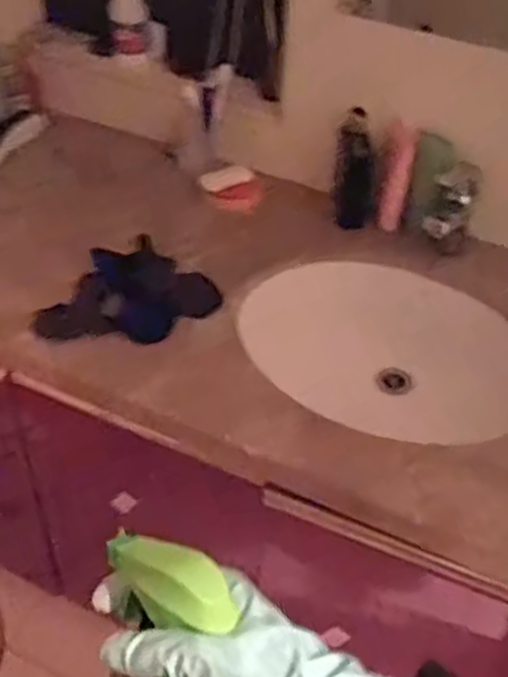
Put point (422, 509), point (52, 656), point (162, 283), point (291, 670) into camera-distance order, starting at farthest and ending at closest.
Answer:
point (52, 656) > point (162, 283) > point (422, 509) > point (291, 670)

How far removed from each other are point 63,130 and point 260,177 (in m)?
0.461

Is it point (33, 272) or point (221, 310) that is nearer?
point (221, 310)

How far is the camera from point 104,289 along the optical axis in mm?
1054

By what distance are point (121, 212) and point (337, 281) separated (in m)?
0.377

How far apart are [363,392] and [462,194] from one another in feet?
1.265

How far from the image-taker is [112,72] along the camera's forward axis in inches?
58.37

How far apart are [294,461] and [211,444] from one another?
0.113 m

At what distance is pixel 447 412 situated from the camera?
123.1 centimetres

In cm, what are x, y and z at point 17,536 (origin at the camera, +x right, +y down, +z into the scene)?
(-47.4, 39.7, 154.2)

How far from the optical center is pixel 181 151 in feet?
4.266

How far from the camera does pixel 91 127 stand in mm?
1520

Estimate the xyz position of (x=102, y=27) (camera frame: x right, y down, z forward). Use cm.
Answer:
(-28.7, -59.0, 143.6)

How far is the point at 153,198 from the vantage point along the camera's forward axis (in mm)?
1268

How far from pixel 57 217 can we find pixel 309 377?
511 mm

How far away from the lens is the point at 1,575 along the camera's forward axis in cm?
155.0

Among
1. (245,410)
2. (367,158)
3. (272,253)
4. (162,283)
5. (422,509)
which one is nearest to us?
(422,509)

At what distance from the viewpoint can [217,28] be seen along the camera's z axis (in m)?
1.258

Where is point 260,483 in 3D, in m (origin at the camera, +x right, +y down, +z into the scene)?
(0.009, 0.177, 0.929)

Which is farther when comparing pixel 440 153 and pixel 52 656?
pixel 52 656

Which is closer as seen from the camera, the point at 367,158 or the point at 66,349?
the point at 66,349

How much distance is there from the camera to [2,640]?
1503mm

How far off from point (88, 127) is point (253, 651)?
129.3 cm
